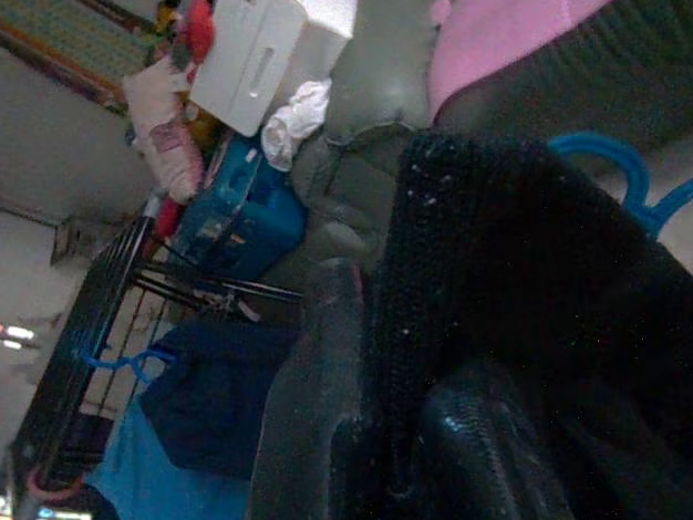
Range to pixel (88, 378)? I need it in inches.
It's about 26.8in away.

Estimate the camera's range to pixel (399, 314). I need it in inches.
2.4in, roughly.

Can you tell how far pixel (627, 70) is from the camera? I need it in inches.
It's about 26.9in away.

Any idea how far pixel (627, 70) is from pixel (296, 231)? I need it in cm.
Estimated: 79.2cm.

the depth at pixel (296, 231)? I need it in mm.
It's roughly 1189mm from the lens.

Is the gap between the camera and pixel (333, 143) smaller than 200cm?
Yes.

